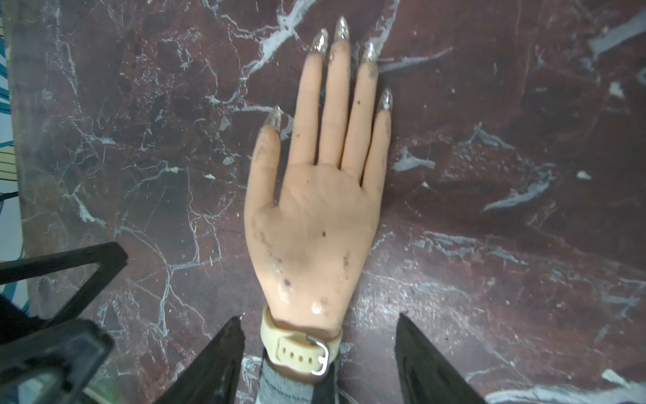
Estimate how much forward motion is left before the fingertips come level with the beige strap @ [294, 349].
Around 0.8 in forward.
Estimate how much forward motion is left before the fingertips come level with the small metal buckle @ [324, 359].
Around 0.7 in forward.
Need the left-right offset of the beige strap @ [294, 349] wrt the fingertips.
Estimate: 0.6 in to the left.
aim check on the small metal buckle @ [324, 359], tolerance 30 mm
no
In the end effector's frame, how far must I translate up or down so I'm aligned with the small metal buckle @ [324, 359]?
You'd move 2.1 in down.
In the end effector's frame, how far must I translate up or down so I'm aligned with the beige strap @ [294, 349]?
Shift 1.8 in down.
